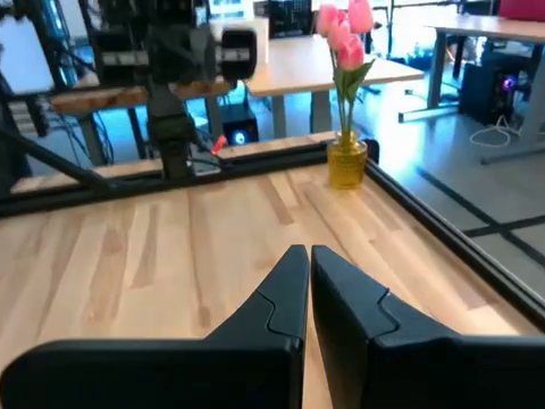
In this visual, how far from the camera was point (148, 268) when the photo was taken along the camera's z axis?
1.751 feet

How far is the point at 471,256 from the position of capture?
1.573 feet

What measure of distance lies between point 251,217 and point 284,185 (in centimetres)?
12.5

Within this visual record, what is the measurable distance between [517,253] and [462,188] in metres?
0.682

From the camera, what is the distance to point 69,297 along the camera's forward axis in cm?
49.4

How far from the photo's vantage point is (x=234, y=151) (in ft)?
2.923

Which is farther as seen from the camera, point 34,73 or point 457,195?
point 457,195

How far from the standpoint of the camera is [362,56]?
461 millimetres

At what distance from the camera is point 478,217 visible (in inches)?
79.84

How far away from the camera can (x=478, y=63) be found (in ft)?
10.745

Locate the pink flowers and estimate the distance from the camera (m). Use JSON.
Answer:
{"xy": [342, 27], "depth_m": 0.454}

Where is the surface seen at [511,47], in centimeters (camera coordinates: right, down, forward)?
(215.7, -141.8, 323.4)

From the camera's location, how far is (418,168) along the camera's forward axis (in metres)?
2.619

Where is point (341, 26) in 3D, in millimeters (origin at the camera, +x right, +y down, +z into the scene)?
(86, -221, 454)

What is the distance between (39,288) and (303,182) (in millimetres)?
471

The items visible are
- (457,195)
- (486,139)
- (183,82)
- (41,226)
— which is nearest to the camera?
(183,82)

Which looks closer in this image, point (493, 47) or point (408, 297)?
point (408, 297)

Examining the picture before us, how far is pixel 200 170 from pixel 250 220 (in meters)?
0.204
